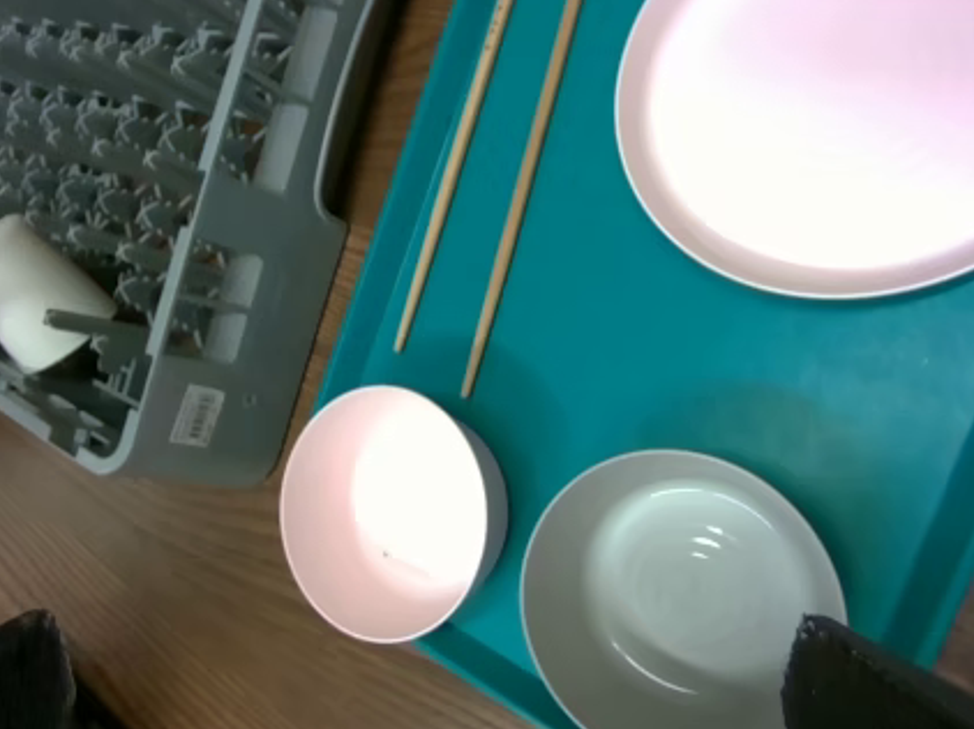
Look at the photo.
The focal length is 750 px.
<question>Estimate how far the teal tray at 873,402 sits to the left or right of the gripper tips. Give it in millimetres.</question>
<answer>right: 176</answer>
<question>How far is the plate at 878,116 displaced vertically from the end effector's aim, in the end effector frame (millimetres)?</question>
<answer>up: 43</answer>
<question>what sideways move puts the gripper in line with the plate at 878,116 (millimetres)?</question>
<answer>right: 184</answer>
<question>Determine the axial distance between the fingertips and the teal tray. Give it in millimetres. Leave out the unit.</question>
<answer>192</answer>
